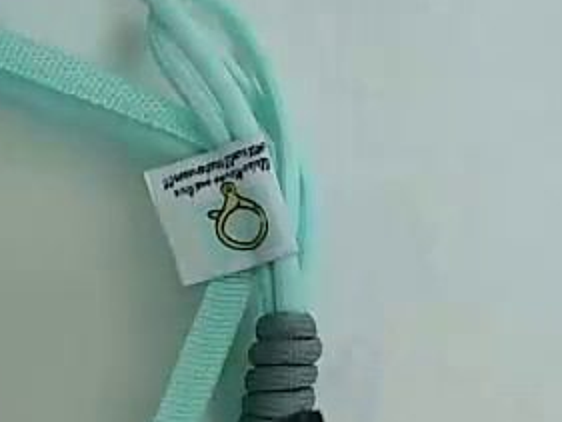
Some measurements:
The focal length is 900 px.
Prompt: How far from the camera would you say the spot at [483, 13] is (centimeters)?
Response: 26.4 centimeters or so.

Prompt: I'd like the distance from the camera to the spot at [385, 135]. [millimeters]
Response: The depth is 252 millimeters.

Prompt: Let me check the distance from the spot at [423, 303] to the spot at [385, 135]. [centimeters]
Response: Close to 4.8 centimeters.

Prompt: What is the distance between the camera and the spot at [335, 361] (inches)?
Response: I'd estimate 9.2 inches.

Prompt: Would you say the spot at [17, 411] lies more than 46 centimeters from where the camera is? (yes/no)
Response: No.

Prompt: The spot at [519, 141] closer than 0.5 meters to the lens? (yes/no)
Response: Yes.

